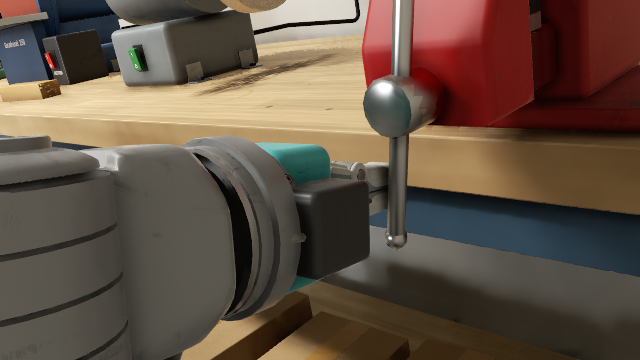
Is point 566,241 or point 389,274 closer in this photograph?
point 566,241

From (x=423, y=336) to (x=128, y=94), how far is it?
31.57 inches

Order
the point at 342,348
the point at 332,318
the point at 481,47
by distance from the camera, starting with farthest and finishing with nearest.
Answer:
1. the point at 332,318
2. the point at 342,348
3. the point at 481,47

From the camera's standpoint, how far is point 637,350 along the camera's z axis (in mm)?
1110

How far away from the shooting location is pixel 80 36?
1300 millimetres

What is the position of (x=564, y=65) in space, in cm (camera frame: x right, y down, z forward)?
(14.8, -6.9, 34.7)

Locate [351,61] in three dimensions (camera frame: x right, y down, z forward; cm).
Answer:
(4.6, -17.3, 83.7)

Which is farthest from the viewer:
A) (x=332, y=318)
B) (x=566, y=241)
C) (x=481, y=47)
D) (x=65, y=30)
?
(x=65, y=30)

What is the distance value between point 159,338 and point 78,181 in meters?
0.059

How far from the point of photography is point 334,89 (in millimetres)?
628

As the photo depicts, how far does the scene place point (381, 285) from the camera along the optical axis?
154.6cm

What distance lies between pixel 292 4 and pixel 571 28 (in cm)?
115.4

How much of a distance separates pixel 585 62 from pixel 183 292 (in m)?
0.278

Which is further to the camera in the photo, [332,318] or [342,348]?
[332,318]

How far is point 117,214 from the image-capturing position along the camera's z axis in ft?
0.543

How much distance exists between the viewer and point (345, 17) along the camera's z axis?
1.319 meters

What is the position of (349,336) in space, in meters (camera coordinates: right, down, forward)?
(0.058, 0.305, 1.118)

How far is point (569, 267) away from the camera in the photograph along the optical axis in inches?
45.21

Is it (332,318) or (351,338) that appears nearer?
(351,338)

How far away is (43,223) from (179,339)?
0.214 ft

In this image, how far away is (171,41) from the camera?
2.913 ft

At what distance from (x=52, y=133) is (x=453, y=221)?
66.0 cm

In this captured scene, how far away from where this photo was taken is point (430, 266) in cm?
140.2
